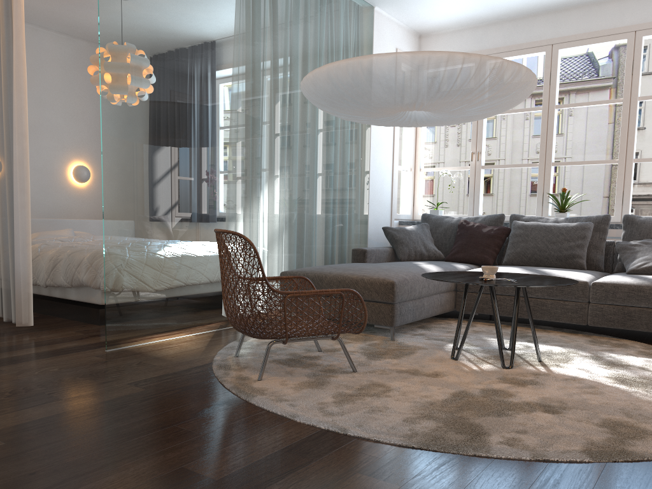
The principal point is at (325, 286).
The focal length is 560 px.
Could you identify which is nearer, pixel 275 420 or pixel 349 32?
pixel 275 420

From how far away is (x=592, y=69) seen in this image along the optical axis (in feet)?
178

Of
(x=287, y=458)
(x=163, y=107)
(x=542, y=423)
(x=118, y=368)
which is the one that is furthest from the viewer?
(x=163, y=107)

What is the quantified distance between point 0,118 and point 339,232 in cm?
273

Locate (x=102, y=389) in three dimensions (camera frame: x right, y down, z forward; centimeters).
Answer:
(-99, 46, 250)

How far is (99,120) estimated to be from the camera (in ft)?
21.8

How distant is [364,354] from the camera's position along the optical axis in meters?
3.23

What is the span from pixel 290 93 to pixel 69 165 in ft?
10.9

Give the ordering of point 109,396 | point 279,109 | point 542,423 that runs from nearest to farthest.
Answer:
1. point 542,423
2. point 109,396
3. point 279,109

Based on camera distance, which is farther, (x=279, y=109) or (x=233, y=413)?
(x=279, y=109)

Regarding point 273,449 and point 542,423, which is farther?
point 542,423

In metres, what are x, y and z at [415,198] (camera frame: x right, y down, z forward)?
(0.99, -0.98, 6.21)

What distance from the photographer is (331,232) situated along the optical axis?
16.4 feet

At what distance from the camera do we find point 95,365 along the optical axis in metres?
2.93

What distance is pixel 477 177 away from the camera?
5785mm

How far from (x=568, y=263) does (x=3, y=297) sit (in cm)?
419

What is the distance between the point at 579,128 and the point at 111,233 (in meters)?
60.5

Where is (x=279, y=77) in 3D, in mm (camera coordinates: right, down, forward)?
(-354, -1582, 4264)

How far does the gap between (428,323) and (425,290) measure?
0.44 metres

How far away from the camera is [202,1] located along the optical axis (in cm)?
361

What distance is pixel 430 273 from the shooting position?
11.1 ft

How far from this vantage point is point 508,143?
6039cm

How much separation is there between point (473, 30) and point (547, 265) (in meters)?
2.68
